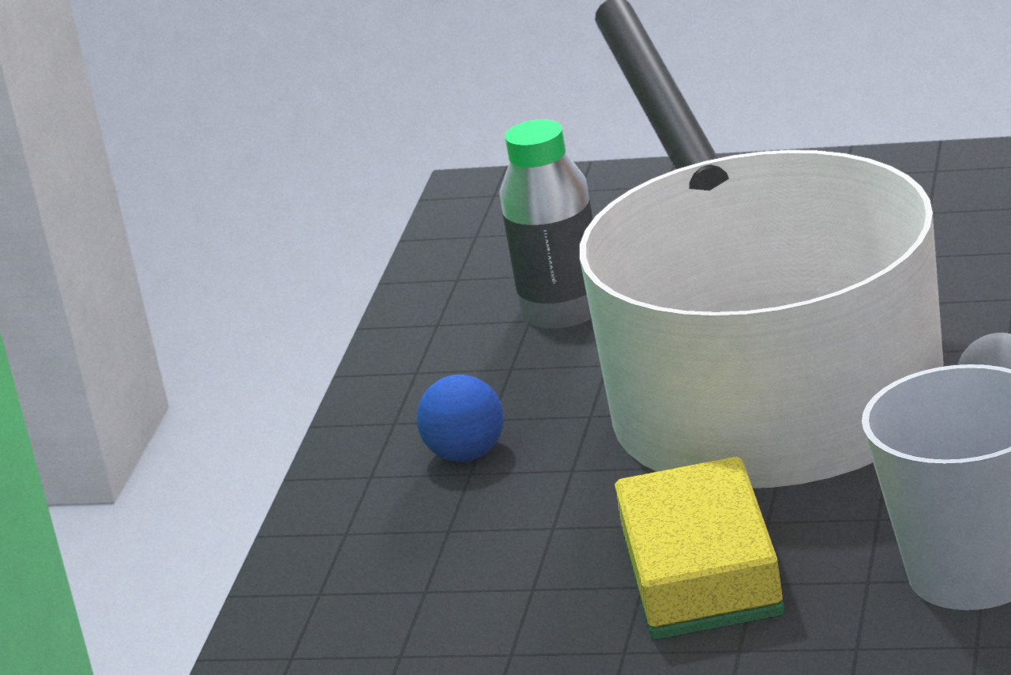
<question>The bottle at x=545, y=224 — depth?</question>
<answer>156 cm</answer>
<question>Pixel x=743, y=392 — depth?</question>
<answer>139 cm</answer>
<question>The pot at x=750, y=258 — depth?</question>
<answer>154 cm</answer>
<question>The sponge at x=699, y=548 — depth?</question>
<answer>132 cm</answer>
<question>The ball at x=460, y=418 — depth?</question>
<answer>145 cm</answer>
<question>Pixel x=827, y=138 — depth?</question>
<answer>353 cm</answer>
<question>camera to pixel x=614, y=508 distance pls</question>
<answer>142 cm</answer>
